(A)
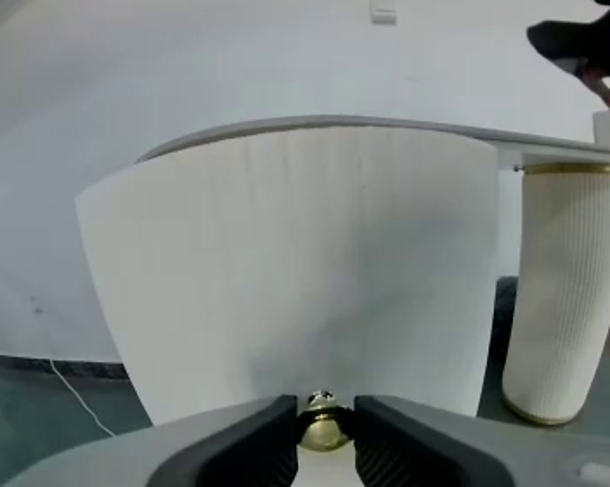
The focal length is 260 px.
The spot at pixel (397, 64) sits 82.2 cm from the camera.
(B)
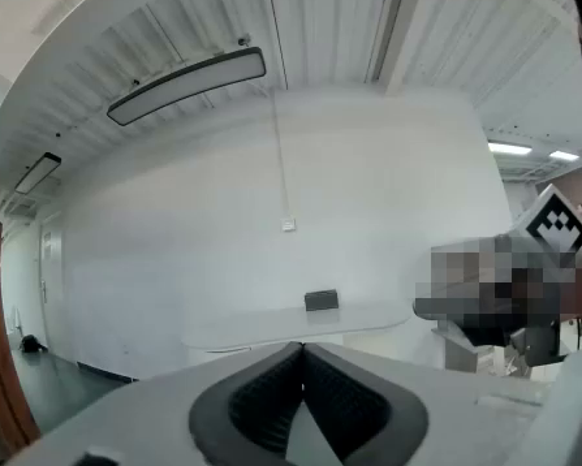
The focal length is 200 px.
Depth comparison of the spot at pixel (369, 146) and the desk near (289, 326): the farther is the spot at pixel (369, 146).
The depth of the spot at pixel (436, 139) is 143.2 cm.
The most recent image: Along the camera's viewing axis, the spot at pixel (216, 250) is 148.7 cm out.
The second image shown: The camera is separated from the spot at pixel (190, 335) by 91.6 cm.
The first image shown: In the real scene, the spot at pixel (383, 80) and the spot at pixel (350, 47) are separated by 16.8 cm, point to point.
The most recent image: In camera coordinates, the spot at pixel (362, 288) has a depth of 131.4 cm.
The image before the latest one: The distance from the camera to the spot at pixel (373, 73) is 83.1 cm.
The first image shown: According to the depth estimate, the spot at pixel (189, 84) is 85.9 cm from the camera.
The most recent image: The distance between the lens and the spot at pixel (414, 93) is 153.5 cm.
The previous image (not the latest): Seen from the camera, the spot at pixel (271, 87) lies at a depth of 85.2 cm.
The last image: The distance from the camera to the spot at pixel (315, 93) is 163.5 cm.
